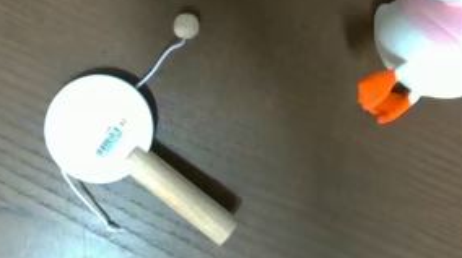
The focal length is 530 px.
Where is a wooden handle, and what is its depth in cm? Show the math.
Pixel: (158, 177)
Opposite edges: (130, 156), (230, 234)
Size in pixels = √((230 − 130)² + (234 − 156)²) = 127 px
Physical size ≈ 5.8 cm
Distance = focal length × physical size / size in pixels = 530 × 5.8 / 127 = 24.2 cm
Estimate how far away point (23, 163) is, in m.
0.254
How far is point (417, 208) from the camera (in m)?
0.262
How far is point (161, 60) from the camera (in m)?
0.253
